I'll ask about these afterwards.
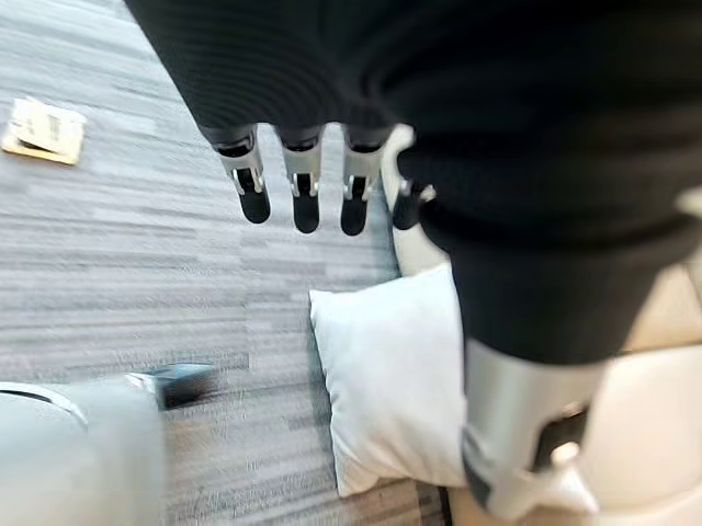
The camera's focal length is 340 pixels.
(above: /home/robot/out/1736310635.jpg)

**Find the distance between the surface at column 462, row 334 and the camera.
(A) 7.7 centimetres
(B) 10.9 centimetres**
(A)

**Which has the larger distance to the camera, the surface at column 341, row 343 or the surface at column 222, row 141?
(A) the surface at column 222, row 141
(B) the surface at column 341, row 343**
(B)

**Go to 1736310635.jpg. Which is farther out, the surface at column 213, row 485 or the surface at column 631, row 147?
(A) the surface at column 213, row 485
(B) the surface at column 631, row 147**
(A)

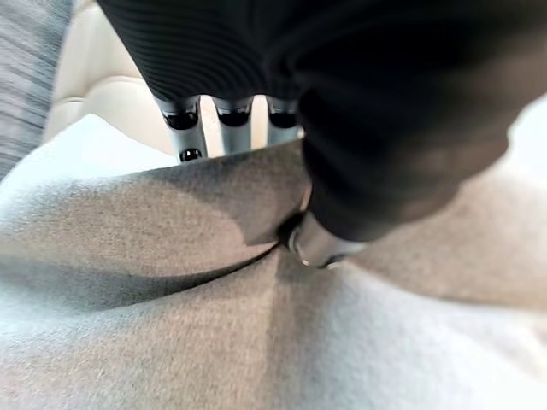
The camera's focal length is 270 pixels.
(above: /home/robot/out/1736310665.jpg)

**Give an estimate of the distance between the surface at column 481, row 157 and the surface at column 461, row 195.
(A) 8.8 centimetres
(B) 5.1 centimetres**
(A)

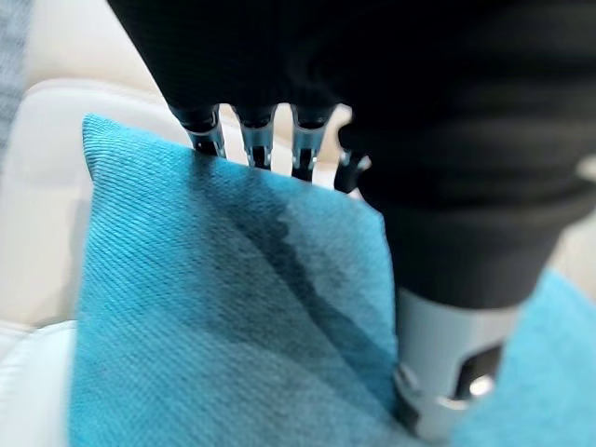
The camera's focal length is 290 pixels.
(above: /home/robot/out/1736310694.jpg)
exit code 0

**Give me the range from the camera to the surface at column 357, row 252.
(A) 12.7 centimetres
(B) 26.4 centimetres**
(A)

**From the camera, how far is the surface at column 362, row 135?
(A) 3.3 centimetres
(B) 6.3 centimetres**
(B)

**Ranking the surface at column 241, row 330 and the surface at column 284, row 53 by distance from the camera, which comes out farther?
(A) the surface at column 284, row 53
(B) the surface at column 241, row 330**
(B)

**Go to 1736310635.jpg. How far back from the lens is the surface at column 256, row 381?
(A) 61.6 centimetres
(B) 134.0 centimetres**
(A)

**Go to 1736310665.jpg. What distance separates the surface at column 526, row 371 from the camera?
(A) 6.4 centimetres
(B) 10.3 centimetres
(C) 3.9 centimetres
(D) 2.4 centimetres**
(B)

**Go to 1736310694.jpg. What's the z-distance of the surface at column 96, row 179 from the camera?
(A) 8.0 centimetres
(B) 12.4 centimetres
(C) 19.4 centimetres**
(B)

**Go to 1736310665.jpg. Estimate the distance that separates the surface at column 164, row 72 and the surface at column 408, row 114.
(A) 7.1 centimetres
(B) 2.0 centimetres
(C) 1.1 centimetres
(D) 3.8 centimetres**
(A)

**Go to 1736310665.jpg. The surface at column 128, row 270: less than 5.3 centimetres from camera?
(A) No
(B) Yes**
(A)

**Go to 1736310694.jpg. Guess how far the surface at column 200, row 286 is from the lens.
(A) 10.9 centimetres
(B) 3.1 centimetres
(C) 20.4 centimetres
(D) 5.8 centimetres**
(A)

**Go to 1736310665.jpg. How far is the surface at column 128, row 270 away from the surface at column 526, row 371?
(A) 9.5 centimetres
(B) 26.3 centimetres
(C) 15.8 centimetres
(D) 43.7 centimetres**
(C)

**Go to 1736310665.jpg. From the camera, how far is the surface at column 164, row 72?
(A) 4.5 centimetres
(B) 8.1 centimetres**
(B)

